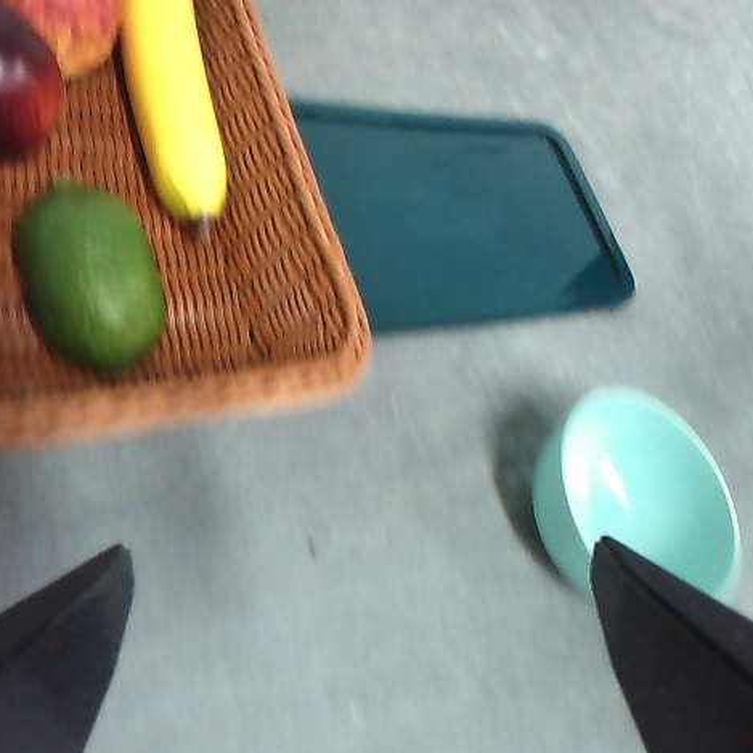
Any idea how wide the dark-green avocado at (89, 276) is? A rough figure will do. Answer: It measures about 5 cm.
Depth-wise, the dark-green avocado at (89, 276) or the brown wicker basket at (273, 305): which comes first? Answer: Should be the dark-green avocado.
